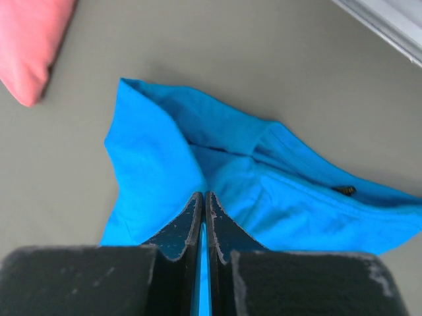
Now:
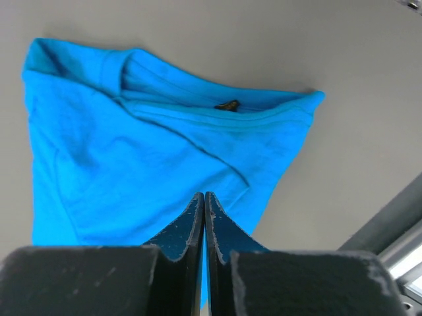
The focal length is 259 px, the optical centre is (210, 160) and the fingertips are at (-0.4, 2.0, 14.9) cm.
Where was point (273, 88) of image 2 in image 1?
[391, 186]
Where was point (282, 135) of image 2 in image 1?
[393, 230]
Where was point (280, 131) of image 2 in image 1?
[393, 228]
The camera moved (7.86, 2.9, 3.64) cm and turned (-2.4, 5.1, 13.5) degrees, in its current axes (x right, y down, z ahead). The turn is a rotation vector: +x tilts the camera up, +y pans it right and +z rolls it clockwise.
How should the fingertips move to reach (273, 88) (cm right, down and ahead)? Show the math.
Match in image 1: (391, 186)
Lens distortion: small
With the camera's turn undone = (391, 186) rotated by (2.4, -5.1, -13.5) degrees = (359, 136)
Parallax in x = 359 - 273 = 86 px
Pixels from centre = 359 - 210 = 149 px
Depth = (focal length × move right - pixels from centre × move ahead) / parallax = (259 × 7.86 - 149 × 3.64) / 86 = (2035.74 - 542.36) / 86 = 1493.38 / 86 = 17.4 cm
Right of the camera = (x - centre x) × depth / focal length = (273 - 210) × 17.4 / 259 = 4.2 cm
Down from the camera = (y - centre y) × depth / focal length = (88 - 160) × 17.4 / 259 = -4.8 cm
From the fingertips = (right, down, depth) - fingertips = (4.2, -4.8, 17.4) - (-0.4, 2.0, 14.9) = (4.6, -6.8, 2.5) cm
Between the fingers? no
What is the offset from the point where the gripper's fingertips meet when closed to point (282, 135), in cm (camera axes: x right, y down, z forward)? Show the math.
Match in image 1: (393, 230)
Lens distortion: small
With the camera's turn undone = (393, 230) rotated by (2.4, -5.1, -13.5) degrees = (369, 176)
Parallax in x = 369 - 282 = 87 px
Pixels from centre = 369 - 210 = 159 px
Depth = (focal length × move right - pixels from centre × move ahead) / parallax = (259 × 7.86 - 159 × 3.64) / 87 = (2035.74 - 578.76) / 87 = 1456.98 / 87 = 16.7 cm
Right of the camera = (x - centre x) × depth / focal length = (282 - 210) × 16.7 / 259 = 4.6 cm
Down from the camera = (y - centre y) × depth / focal length = (135 - 160) × 16.7 / 259 = -1.6 cm
From the fingertips = (right, down, depth) - fingertips = (4.6, -1.6, 16.7) - (-0.4, 2.0, 14.9) = (5.0, -3.6, 1.8) cm
Between the fingers? no
